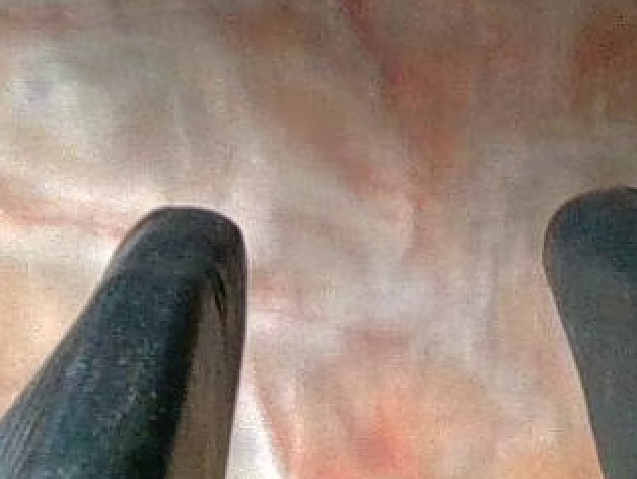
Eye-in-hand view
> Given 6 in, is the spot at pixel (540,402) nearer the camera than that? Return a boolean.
false
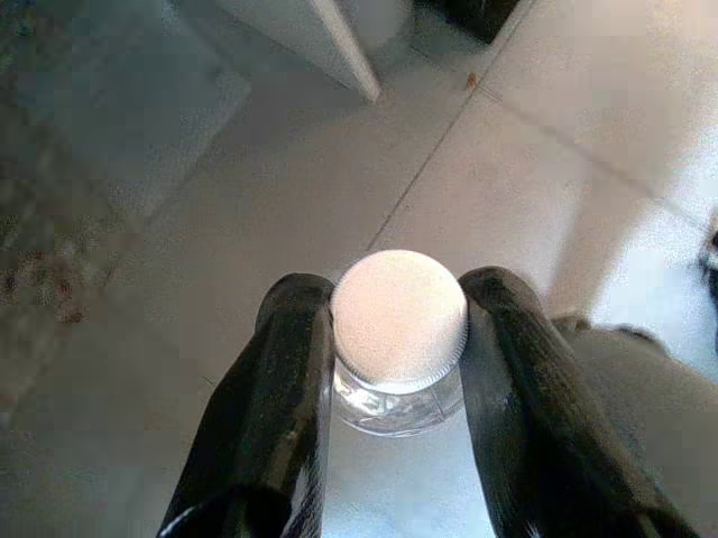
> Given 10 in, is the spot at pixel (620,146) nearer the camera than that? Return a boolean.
false
